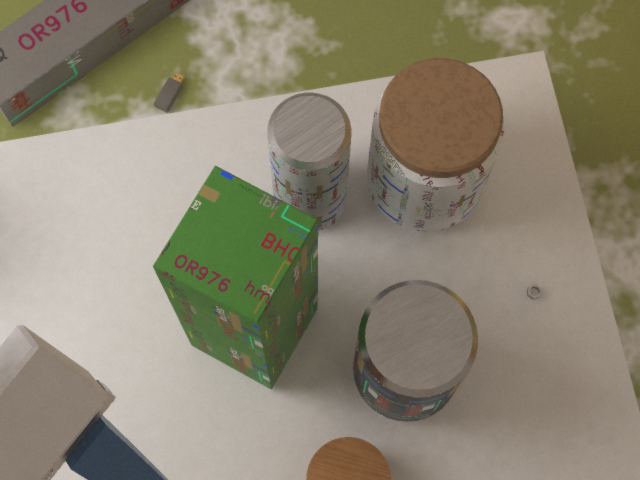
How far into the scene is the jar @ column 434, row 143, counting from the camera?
73.8 cm

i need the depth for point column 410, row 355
71.0 cm

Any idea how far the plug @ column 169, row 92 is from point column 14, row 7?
14.5 cm

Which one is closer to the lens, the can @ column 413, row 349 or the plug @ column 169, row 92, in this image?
the can

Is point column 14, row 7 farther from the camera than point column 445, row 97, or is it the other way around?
point column 14, row 7

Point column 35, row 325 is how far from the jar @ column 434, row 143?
31.4 cm

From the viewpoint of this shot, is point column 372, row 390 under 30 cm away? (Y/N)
N

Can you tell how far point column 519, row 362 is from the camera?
82.0 cm

